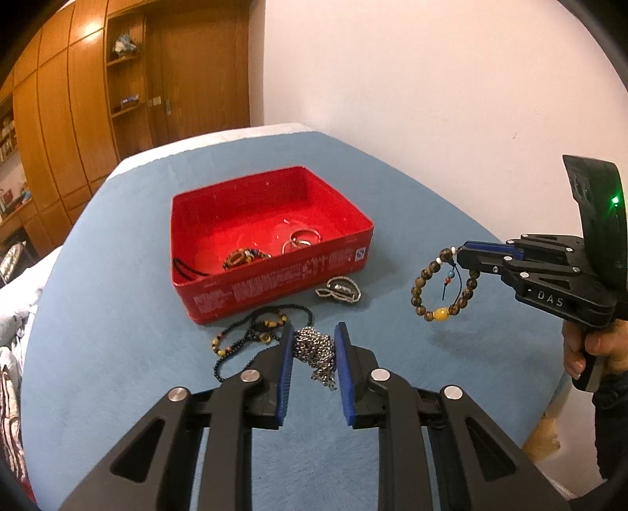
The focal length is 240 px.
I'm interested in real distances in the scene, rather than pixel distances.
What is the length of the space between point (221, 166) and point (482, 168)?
2.316 ft

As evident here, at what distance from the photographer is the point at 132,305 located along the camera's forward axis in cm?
26.2

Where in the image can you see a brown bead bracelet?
(444,287)

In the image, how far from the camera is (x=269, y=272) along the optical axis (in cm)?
25.4

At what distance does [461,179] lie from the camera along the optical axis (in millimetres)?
529

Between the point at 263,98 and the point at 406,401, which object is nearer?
the point at 406,401

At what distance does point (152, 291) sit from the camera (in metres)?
0.283

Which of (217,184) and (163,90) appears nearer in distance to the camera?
(217,184)

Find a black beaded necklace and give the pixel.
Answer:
(251,334)

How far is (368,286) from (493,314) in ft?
0.651

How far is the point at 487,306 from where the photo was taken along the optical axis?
0.286 m

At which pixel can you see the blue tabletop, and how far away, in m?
(393,197), 0.511 m

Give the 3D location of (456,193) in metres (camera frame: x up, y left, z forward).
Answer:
(0.202, -0.391, 0.559)

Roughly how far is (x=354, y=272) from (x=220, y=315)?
0.182 meters

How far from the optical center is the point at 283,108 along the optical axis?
4.576 feet

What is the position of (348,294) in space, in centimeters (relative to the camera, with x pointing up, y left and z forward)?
(-3.1, -4.0, 27.9)

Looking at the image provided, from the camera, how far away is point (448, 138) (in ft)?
1.681

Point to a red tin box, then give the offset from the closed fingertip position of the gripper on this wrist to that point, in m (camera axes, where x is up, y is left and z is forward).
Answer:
(275, 291), offset (0.007, 0.045, 0.146)

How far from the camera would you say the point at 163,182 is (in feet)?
1.825

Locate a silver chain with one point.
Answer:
(318, 350)

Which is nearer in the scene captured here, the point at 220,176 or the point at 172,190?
the point at 172,190

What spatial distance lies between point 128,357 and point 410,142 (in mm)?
841
